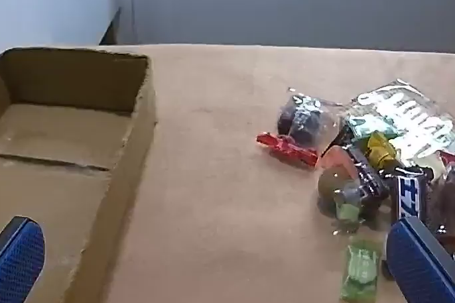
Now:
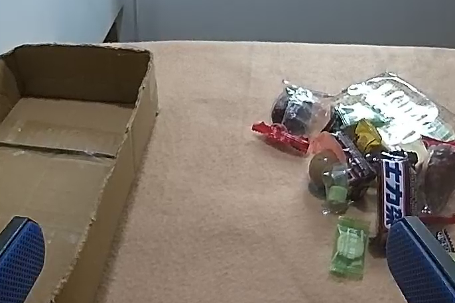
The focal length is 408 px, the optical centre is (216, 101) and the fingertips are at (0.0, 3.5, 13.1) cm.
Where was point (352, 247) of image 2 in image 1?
[364, 271]
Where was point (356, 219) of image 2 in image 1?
[368, 240]
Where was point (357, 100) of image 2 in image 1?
[368, 110]
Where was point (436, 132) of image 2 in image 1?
[451, 146]
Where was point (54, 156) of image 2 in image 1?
[46, 168]
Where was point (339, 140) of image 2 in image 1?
[351, 153]
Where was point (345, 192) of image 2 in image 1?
[357, 211]
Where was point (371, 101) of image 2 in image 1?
[383, 111]
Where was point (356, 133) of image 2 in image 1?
[368, 147]
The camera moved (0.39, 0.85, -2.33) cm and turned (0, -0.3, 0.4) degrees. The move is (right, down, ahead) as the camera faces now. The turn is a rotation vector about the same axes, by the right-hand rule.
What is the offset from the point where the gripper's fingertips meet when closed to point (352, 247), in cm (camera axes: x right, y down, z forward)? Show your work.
Same point in image 1: (364, 271)
Lens distortion: too large to triangulate
Estimated depth ≈ 26.5 cm
Right of the camera ≈ 9.6 cm
Down from the camera ≈ 10.3 cm
Offset = (right, down, depth) - fingertips = (9.6, 10.3, 26.5) - (0.0, 3.5, 13.1) = (9.6, 6.8, 13.4) cm
Between the fingers? no
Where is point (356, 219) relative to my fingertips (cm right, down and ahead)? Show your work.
Same point in image 1: (368, 240)
Lens distortion: too large to triangulate
Estimated depth ≈ 28.8 cm
Right of the camera ≈ 10.6 cm
Down from the camera ≈ 8.9 cm
Offset = (right, down, depth) - fingertips = (10.6, 8.9, 28.8) - (0.0, 3.5, 13.1) = (10.6, 5.4, 15.7) cm
Between the fingers? no
